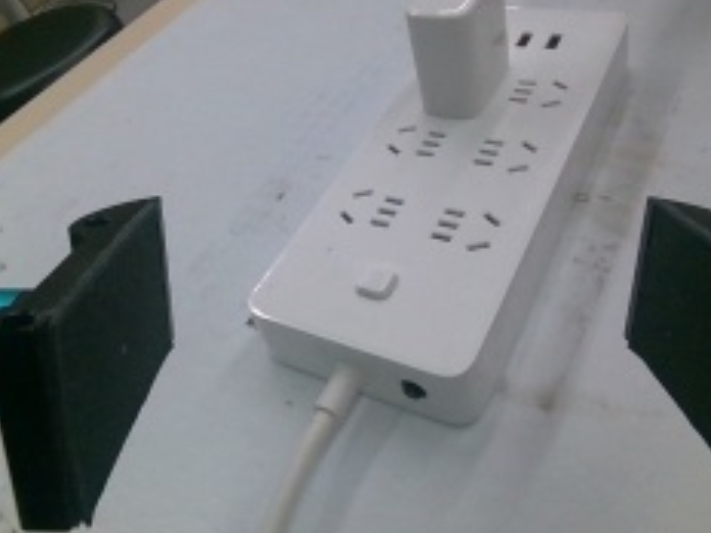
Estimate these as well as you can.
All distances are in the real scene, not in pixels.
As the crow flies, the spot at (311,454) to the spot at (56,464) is 14.7 cm.
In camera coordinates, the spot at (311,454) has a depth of 21.4 cm.
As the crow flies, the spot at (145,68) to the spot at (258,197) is 18.6 cm.
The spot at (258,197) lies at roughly 32.7 cm from the camera.
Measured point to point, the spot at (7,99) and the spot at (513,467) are 104.3 cm apart.
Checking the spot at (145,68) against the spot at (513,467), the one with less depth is the spot at (513,467).
